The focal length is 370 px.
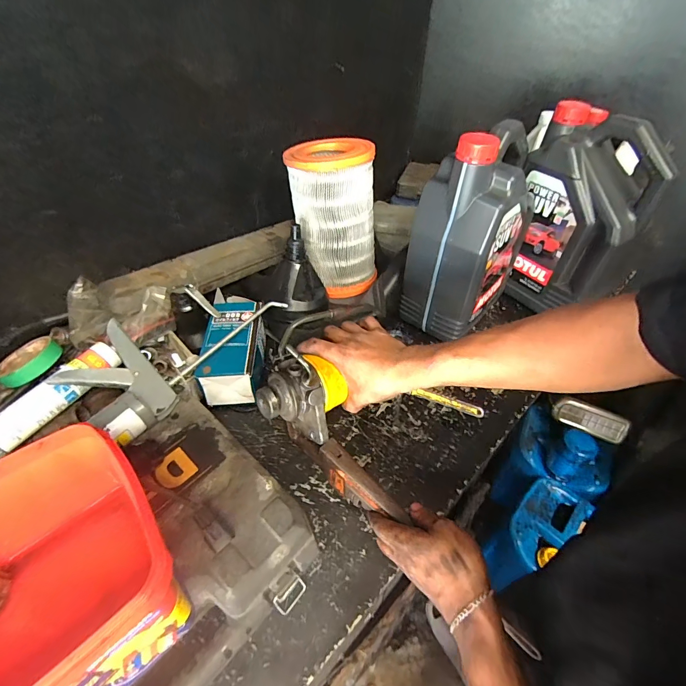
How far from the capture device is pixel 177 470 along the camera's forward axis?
0.442 metres

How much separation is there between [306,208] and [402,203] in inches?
17.58

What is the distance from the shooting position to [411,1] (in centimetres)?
83.3

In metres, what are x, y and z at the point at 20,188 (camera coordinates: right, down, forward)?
(-0.473, -0.227, 0.537)

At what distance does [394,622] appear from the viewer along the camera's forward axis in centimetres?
95.2

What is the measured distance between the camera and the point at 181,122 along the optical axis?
62.4cm

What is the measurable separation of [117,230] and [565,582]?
0.795 m

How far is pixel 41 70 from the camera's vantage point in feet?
1.619

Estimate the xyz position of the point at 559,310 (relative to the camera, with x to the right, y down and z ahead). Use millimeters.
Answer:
(218, -33, 371)

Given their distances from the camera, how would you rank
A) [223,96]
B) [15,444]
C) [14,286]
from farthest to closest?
[223,96], [14,286], [15,444]

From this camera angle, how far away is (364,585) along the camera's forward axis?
1.412 feet

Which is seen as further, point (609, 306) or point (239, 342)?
point (239, 342)

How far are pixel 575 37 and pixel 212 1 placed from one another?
0.792m

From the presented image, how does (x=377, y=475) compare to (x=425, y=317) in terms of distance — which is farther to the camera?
(x=425, y=317)

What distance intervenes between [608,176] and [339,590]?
745 mm

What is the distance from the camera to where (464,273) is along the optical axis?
0.594 meters

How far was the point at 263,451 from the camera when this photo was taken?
0.550 meters

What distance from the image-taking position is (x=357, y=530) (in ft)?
1.543

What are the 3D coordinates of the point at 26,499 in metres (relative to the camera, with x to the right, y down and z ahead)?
(-0.297, 0.147, 0.345)

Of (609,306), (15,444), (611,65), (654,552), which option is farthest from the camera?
(611,65)

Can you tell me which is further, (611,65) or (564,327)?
(611,65)

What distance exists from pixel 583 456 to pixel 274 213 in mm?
1046

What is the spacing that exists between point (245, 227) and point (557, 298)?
0.657m
